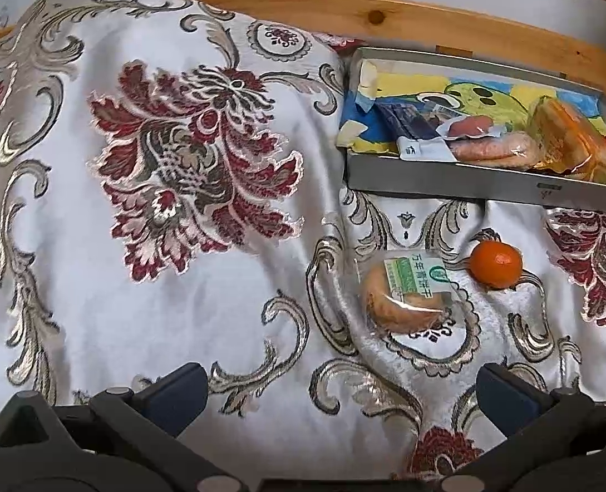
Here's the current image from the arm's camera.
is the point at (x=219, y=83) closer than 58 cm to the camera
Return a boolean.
true
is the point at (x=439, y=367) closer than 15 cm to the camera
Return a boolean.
false
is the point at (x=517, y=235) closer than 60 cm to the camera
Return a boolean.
true
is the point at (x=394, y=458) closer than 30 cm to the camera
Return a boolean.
true
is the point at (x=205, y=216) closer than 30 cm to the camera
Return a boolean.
true
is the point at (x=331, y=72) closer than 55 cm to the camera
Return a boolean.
true
